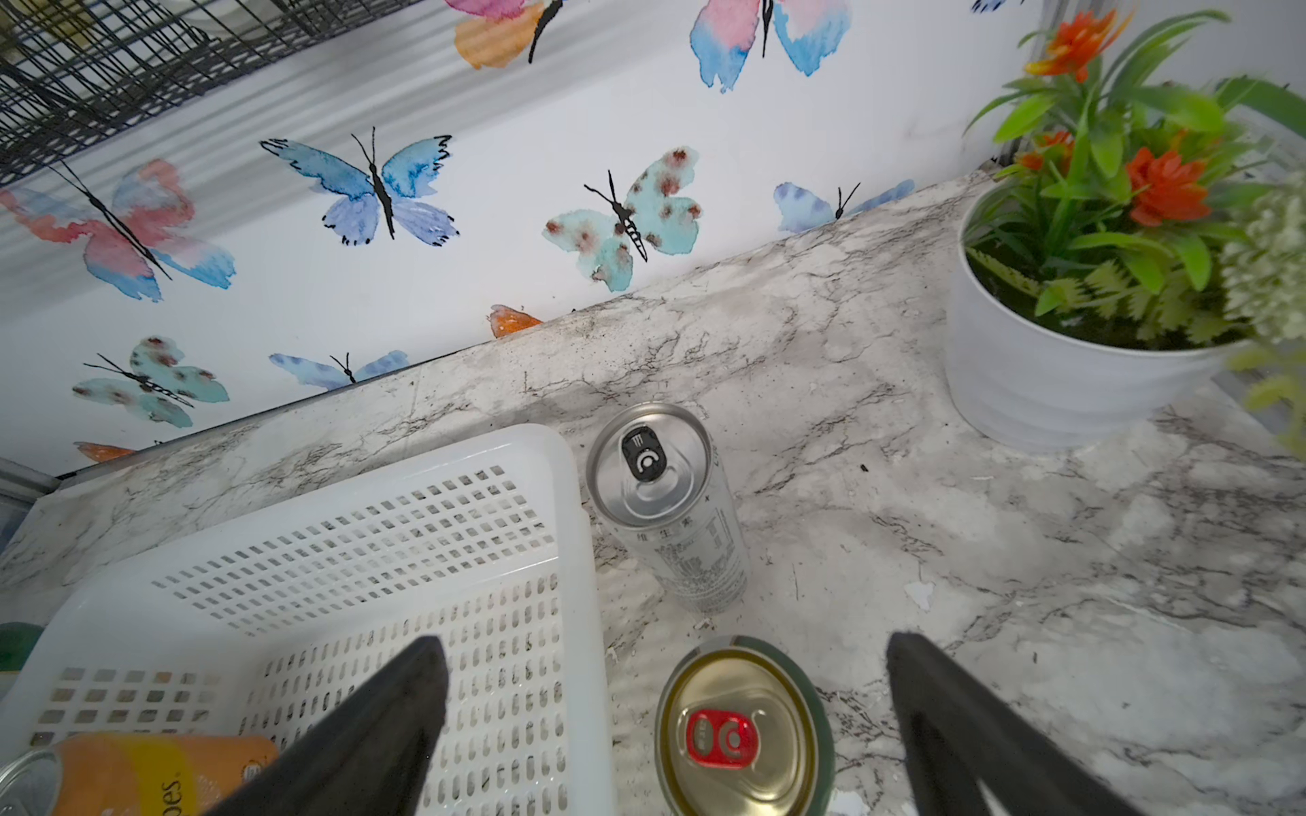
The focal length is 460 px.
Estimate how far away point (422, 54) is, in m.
0.33
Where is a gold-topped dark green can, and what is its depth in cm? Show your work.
Position in the image: (743, 729)
Opposite edges: (655, 725), (828, 725)
Apparent span = 828 - 655 = 173 px
True span ≈ 6.0 cm
Depth = focal length × true span / apparent span = 460 × 6.0 / 173 = 16.0 cm
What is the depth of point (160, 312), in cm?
43.8
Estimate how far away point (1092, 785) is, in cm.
6.0
